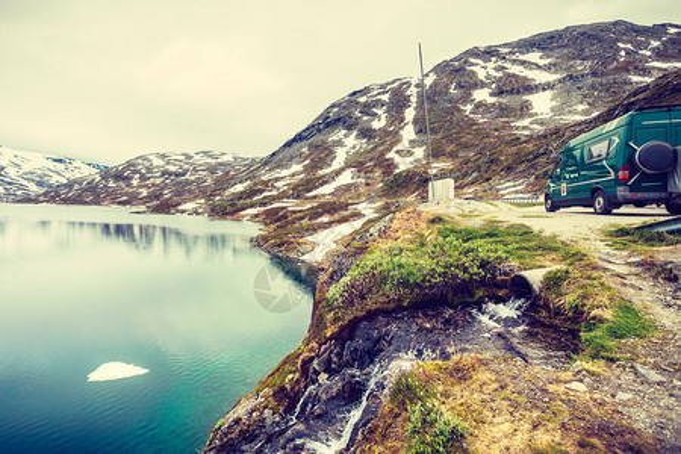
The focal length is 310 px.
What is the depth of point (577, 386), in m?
5.031
